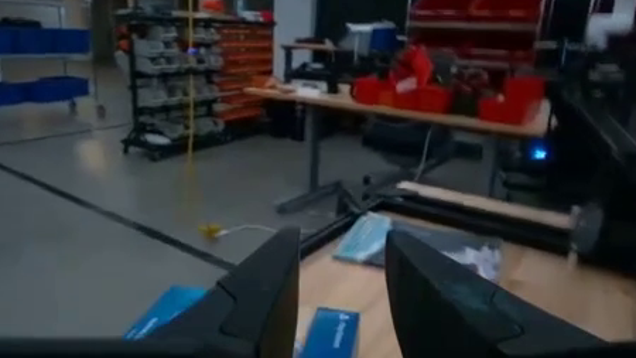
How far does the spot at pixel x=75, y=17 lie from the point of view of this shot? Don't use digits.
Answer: five hundred fifty-four centimetres
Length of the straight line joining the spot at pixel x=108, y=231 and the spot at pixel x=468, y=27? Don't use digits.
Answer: three hundred eighty-two centimetres
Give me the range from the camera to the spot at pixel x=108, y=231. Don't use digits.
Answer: three hundred one centimetres
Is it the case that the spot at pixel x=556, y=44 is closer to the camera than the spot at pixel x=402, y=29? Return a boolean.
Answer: true
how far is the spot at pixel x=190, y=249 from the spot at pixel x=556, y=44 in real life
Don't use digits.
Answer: three hundred twenty-eight centimetres
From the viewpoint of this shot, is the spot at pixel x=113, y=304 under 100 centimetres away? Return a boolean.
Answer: false
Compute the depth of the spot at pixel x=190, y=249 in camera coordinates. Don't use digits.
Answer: two hundred seventy-eight centimetres
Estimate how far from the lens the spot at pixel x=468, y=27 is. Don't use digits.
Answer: four hundred sixty-two centimetres
